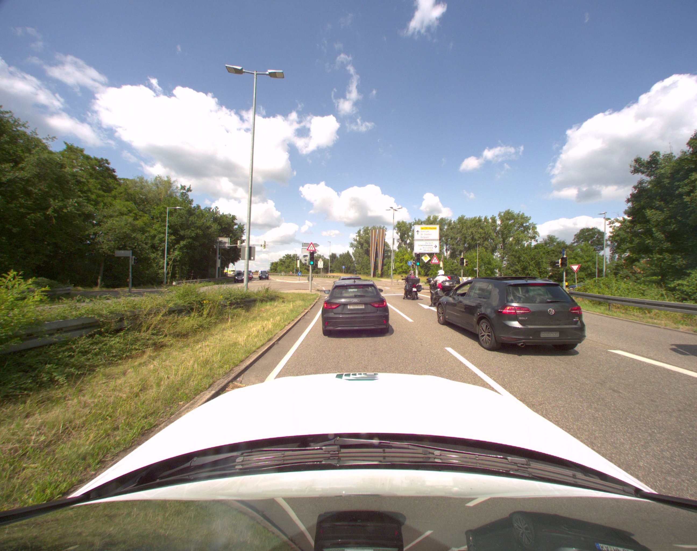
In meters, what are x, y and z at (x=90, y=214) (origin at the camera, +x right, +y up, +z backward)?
(-22.60, 5.06, -22.43)

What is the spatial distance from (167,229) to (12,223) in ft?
53.6

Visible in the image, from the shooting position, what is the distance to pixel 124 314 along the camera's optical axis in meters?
4.68

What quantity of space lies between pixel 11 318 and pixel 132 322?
2153 millimetres

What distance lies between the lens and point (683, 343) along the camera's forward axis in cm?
613

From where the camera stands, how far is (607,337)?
21.1 ft

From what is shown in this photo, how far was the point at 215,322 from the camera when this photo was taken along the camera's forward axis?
22.2 ft

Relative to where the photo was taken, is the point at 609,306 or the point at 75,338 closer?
the point at 75,338

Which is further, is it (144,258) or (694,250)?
(144,258)

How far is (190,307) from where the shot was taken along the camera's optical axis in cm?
659

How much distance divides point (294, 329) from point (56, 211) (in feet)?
57.2

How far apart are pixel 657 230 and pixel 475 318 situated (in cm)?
2194

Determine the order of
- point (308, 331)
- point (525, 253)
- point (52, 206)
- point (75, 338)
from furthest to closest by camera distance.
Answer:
point (525, 253), point (52, 206), point (308, 331), point (75, 338)

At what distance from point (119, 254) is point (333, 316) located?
22714 millimetres

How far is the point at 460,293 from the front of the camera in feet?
24.0

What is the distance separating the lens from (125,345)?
4.06m

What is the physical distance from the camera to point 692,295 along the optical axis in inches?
531

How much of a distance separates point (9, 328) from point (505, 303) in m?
7.02

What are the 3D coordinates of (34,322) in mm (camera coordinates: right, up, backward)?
(-3761, -566, -3070)

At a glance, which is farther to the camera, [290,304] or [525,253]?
[525,253]

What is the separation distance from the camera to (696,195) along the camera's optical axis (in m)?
12.5

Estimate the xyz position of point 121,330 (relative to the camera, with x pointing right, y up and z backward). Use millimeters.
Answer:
(-4117, -990, -4629)

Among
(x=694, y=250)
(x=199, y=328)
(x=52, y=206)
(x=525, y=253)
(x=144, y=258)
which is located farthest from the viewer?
(x=525, y=253)
